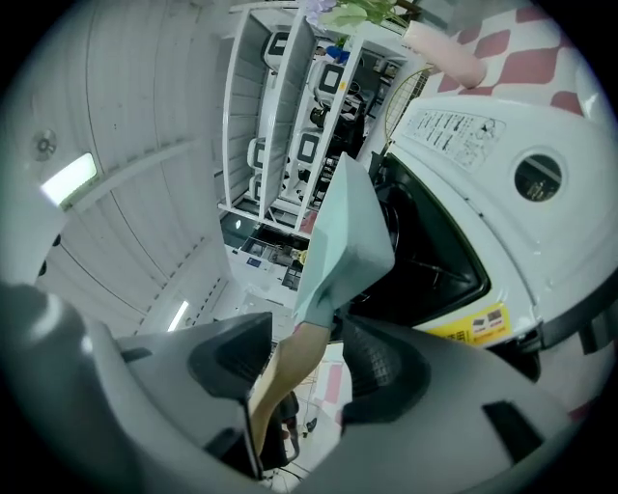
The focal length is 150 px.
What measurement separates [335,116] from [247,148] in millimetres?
1103

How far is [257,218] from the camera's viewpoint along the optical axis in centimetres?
159.1

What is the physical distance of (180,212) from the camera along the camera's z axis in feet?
6.193

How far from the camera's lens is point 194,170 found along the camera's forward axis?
5.917 ft

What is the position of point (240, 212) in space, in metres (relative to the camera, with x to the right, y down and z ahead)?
(-0.775, -0.377, 1.587)

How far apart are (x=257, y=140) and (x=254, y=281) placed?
161.12 inches

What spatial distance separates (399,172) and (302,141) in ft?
3.879

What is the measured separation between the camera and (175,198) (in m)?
1.687

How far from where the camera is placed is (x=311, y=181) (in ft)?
3.869

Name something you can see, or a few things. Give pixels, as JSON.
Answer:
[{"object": "handle", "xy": [290, 371]}]

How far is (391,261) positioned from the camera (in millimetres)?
73

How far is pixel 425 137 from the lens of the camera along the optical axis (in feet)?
0.325

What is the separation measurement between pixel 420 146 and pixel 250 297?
4.455 meters

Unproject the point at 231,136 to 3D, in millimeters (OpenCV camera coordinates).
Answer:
(-699, -995, 1062)

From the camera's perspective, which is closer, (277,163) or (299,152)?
(299,152)

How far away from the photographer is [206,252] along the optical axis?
9.668ft

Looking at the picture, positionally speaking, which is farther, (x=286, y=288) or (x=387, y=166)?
(x=286, y=288)

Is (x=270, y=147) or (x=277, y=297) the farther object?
(x=277, y=297)
